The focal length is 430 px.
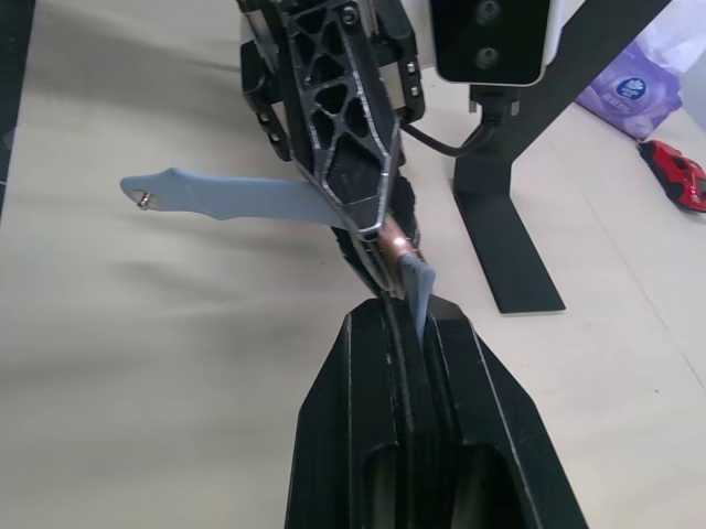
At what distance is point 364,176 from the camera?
0.306 ft

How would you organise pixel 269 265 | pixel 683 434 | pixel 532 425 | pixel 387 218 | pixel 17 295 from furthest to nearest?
pixel 683 434 → pixel 269 265 → pixel 17 295 → pixel 387 218 → pixel 532 425

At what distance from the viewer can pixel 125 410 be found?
0.15m

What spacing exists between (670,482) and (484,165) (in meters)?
0.22

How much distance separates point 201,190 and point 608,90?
48.5 cm

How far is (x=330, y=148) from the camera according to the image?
96 mm

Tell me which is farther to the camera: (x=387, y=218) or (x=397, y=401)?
(x=387, y=218)

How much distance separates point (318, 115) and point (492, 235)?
21.7cm

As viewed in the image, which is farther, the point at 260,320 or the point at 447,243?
the point at 447,243

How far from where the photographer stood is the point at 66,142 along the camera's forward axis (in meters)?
0.19

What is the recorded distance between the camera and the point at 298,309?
0.646 feet

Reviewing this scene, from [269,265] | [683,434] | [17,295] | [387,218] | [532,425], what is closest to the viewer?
[532,425]

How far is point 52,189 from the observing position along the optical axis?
0.18 metres

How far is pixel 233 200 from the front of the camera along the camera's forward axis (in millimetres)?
119

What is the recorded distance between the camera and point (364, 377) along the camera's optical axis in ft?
0.21

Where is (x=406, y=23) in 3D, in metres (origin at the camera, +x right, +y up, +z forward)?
(0.016, 0.072, 0.130)

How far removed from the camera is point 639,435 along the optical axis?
0.25m

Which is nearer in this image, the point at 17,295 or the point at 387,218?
the point at 387,218

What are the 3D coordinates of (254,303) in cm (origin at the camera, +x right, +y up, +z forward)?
(-4.3, -1.9, 19.0)

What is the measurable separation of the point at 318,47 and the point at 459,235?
0.636 ft

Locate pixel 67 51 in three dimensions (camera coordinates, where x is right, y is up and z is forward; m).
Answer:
(-0.148, 0.109, 0.222)

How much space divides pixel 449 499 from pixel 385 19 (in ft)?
0.41

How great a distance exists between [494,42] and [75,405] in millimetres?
184
